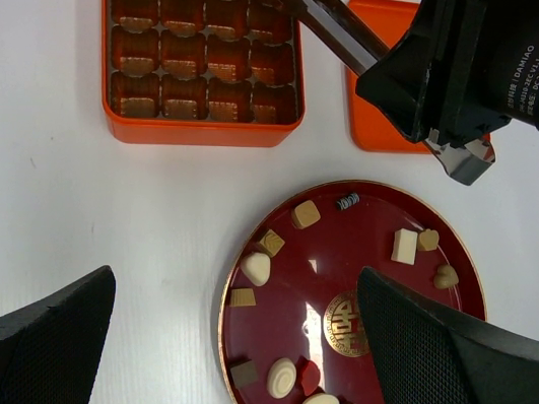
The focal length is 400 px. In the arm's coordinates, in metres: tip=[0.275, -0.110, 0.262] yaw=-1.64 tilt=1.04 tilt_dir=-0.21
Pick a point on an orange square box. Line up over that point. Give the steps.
Orange square box: at (203, 132)
Spot straight below the gripper: (179, 285)
Error right in the image ≈ 0.015 m
Error up in the image ≈ 0.138 m
Image right, in the arm's axes = (cos(yaw), sin(yaw)) = (cos(-1.64), sin(-1.64)) = (-0.069, -0.998)
Image up, in the arm's axes = (-sin(yaw), cos(yaw)) = (0.998, -0.069)
Move = error right × image right + error up × image up = 0.015 × (-0.069, -0.998) + 0.138 × (0.998, -0.069) = (0.137, -0.024) m
New position = tip + move = (0.275, -0.110) + (0.137, -0.024) = (0.412, -0.134) m
Length of the move = √(0.137² + (-0.024)²) = 0.139 m
Lined up already (within 0.02 m)? 0.139 ≥ 0.02, so no
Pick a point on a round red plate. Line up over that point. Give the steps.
Round red plate: at (365, 253)
Spot straight below the gripper: (179, 285)
Error right in the image ≈ 0.200 m
Error up in the image ≈ 0.034 m
Image right, in the arm's axes = (cos(yaw), sin(yaw)) = (cos(-1.64), sin(-1.64)) = (-0.069, -0.998)
Image up, in the arm's axes = (-sin(yaw), cos(yaw)) = (0.998, -0.069)
Move = error right × image right + error up × image up = 0.200 × (-0.069, -0.998) + 0.034 × (0.998, -0.069) = (0.020, -0.202) m
New position = tip + move = (0.275, -0.110) + (0.020, -0.202) = (0.295, -0.312) m
Length of the move = √(0.020² + (-0.202)²) = 0.203 m
Lined up already (within 0.02 m)? 0.203 ≥ 0.02, so no
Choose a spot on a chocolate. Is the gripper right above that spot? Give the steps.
Chocolate: at (405, 246)
Spot straight below the gripper: (179, 285)
Error right in the image ≈ 0.240 m
Error up in the image ≈ 0.041 m
Image right, in the arm's axes = (cos(yaw), sin(yaw)) = (cos(-1.64), sin(-1.64)) = (-0.069, -0.998)
Image up, in the arm's axes = (-sin(yaw), cos(yaw)) = (0.998, -0.069)
Move = error right × image right + error up × image up = 0.240 × (-0.069, -0.998) + 0.041 × (0.998, -0.069) = (0.024, -0.242) m
New position = tip + move = (0.275, -0.110) + (0.024, -0.242) = (0.299, -0.352) m
Length of the move = √(0.024² + (-0.242)²) = 0.243 m
Lined up (within 0.02 m)? 0.243 ≥ 0.02, so no
